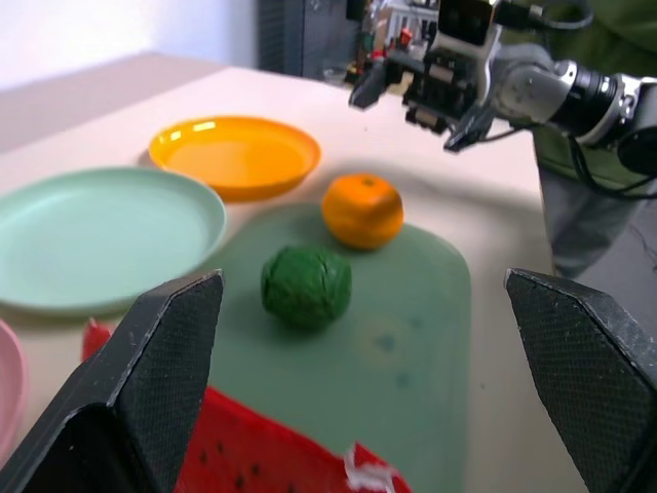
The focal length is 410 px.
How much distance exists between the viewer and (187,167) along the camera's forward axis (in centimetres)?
45.7

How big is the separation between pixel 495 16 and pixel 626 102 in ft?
0.486

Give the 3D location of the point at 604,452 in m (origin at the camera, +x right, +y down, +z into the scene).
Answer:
(0.046, 0.034, 0.067)

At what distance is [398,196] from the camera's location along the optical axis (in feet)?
1.159

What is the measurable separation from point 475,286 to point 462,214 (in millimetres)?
113

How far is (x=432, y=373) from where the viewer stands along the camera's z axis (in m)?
0.261

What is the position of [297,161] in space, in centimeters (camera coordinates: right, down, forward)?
(-3.9, -10.6, 49.7)

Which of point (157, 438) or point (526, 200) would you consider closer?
point (157, 438)

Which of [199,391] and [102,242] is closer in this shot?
[199,391]

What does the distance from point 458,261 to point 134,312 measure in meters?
0.322

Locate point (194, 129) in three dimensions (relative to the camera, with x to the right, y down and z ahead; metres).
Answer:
(-0.173, -0.153, 0.521)

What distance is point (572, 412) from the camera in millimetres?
75

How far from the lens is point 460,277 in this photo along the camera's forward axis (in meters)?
0.339

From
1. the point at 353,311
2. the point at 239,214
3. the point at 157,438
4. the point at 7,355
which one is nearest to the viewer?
the point at 157,438

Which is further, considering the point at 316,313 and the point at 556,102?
the point at 556,102

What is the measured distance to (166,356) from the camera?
2.74 inches

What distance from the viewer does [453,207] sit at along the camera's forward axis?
43.1 centimetres

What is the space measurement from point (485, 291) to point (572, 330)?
0.876ft

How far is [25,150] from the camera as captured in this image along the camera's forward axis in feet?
1.544

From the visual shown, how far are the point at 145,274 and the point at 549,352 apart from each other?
29.4 centimetres

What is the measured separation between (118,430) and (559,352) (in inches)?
3.10

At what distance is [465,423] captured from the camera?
23.4 cm

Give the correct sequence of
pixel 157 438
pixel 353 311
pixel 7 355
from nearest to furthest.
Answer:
pixel 157 438 < pixel 7 355 < pixel 353 311
